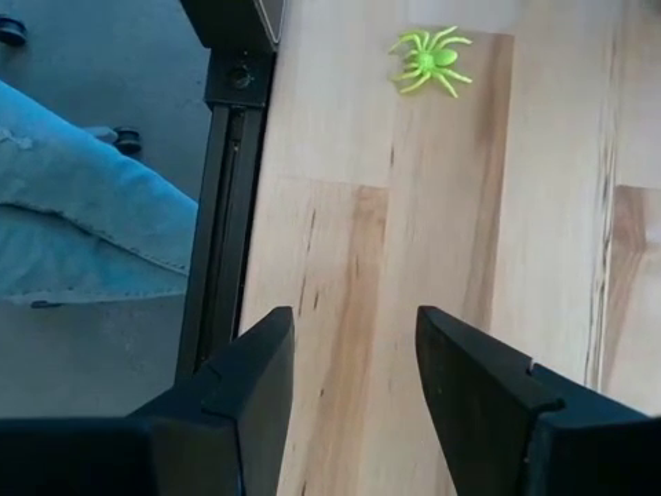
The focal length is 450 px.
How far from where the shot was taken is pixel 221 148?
17.7 centimetres

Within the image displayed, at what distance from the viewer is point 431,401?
3.76 inches

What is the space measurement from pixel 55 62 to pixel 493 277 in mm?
1301

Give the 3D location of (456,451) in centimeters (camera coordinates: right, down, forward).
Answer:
(2.4, 3.8, 8.4)

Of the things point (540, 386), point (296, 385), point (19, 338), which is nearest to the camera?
point (540, 386)

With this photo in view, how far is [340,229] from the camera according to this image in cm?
17.5

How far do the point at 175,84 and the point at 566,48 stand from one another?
1088 mm

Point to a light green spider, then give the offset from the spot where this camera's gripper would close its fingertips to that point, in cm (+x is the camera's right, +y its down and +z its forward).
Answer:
[430,61], offset (3.1, -9.3, 6.9)

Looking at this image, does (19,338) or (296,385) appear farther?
(19,338)

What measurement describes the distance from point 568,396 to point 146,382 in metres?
1.095

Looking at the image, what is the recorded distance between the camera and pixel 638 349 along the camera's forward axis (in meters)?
0.172

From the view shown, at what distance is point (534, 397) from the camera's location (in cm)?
6.5

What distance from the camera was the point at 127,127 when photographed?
1095 mm

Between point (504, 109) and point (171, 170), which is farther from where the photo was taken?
point (171, 170)

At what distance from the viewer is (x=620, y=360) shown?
0.562 ft

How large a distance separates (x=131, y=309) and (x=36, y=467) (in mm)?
1098

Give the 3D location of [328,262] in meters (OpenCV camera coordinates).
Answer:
(-0.001, 0.006, 0.174)

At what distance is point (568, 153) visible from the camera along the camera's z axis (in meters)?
0.178
